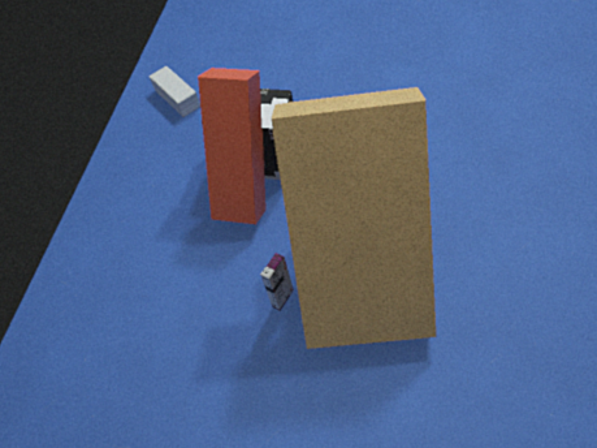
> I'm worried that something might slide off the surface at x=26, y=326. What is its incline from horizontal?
0°.
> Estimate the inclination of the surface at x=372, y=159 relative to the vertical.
30°.
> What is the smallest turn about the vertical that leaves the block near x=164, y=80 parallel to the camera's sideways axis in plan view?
51°.
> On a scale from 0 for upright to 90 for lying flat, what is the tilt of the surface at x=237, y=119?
27°.
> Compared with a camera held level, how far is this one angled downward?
54°.
